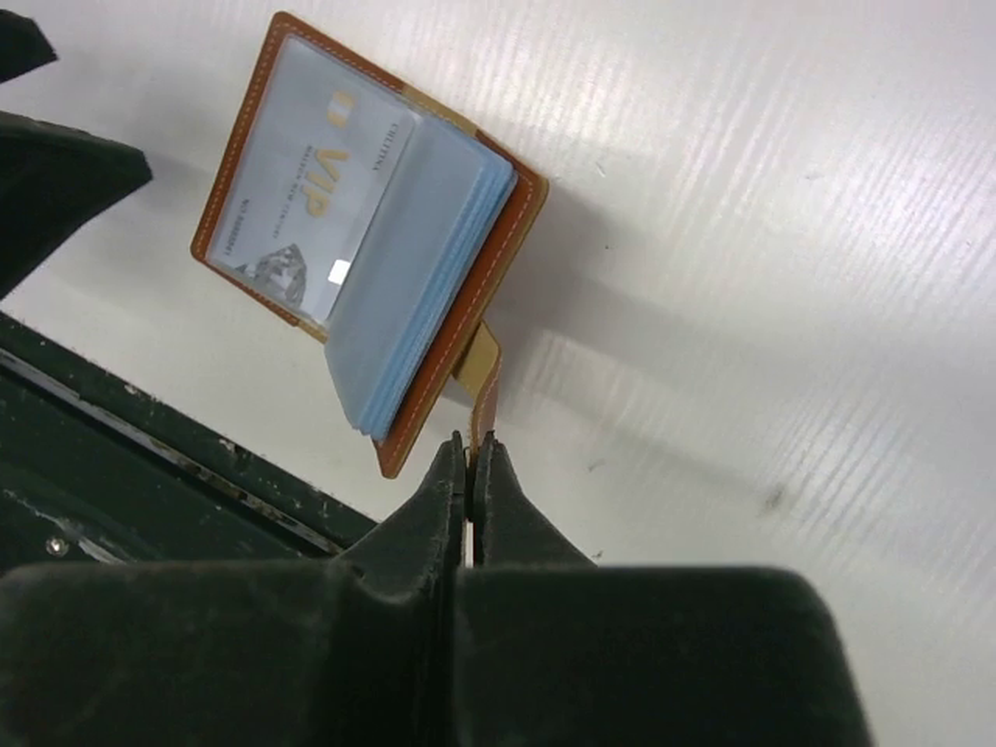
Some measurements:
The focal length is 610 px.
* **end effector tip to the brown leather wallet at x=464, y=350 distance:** 0.05 meters
